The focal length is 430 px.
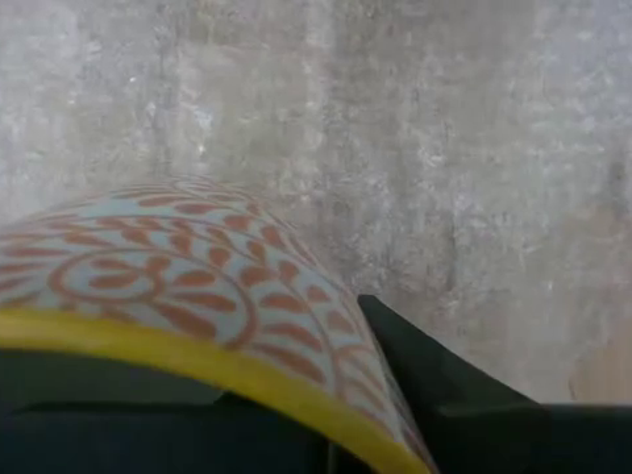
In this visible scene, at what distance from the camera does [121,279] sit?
54 mm

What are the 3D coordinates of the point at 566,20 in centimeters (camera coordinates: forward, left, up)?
(17.0, -9.8, 8.5)

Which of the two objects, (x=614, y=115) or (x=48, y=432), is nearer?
(x=48, y=432)

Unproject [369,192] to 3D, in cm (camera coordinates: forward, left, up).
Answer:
(15.7, -1.9, 1.6)

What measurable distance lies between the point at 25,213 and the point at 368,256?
11.9 cm

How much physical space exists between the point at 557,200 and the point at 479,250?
0.04 metres

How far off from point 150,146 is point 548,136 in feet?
0.49

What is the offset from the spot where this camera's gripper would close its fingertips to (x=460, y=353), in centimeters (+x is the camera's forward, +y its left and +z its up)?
(5.3, -4.8, -2.5)

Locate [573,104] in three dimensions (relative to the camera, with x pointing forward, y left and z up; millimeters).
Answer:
(170, -101, 52)

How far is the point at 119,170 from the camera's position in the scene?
0.14 metres

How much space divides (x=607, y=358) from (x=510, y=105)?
0.11m

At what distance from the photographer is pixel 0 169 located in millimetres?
137

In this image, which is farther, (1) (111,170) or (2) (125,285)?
(1) (111,170)

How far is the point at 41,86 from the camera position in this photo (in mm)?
139

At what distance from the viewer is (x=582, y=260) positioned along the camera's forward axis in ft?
0.56

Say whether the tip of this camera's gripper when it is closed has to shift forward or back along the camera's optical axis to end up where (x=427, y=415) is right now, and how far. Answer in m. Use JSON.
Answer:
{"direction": "back", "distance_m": 0.052}

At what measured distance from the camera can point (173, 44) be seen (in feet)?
0.48

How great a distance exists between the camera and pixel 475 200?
0.16 metres

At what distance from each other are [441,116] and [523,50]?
4.3 cm

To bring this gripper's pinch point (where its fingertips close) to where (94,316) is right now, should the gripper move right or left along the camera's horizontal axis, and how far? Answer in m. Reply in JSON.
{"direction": "left", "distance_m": 0.031}

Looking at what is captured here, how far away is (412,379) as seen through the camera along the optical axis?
0.07m

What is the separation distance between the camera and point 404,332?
8.3cm

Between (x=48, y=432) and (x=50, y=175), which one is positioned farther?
(x=50, y=175)

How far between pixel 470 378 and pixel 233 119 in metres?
0.12

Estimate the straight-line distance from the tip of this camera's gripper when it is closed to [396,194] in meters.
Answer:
0.07
